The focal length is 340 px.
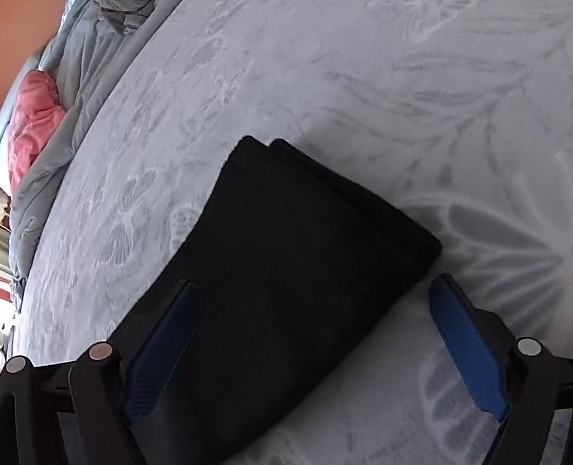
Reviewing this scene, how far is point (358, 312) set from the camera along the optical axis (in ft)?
0.370

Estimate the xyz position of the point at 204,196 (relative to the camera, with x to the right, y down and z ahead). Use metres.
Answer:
(-0.056, -0.024, 0.225)

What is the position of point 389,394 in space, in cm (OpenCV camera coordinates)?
(3.3, 5.6, 10.0)

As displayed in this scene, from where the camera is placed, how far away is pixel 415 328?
10.4 cm

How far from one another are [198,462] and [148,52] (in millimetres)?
910

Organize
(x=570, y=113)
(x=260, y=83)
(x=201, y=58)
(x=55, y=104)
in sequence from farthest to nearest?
(x=55, y=104)
(x=201, y=58)
(x=260, y=83)
(x=570, y=113)

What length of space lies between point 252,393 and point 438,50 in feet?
0.581

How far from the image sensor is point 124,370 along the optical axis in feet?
0.231

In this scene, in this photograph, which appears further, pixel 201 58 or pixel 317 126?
pixel 201 58

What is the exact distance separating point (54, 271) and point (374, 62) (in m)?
0.673

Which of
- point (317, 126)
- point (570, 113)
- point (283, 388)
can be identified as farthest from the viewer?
point (317, 126)

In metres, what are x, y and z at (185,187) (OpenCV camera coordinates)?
(-0.078, -0.033, 0.250)

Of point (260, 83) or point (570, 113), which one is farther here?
point (260, 83)

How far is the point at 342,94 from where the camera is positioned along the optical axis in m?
0.167

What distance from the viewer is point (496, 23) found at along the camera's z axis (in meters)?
0.112

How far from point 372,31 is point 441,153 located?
103 millimetres

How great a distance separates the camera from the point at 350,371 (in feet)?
0.374

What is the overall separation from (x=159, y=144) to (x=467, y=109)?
0.311 metres

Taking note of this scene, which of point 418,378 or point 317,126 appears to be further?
point 317,126

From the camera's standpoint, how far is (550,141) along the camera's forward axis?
3.37 inches

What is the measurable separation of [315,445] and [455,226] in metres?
0.096

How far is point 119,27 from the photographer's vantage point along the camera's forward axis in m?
0.974

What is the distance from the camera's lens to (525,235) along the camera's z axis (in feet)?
0.282
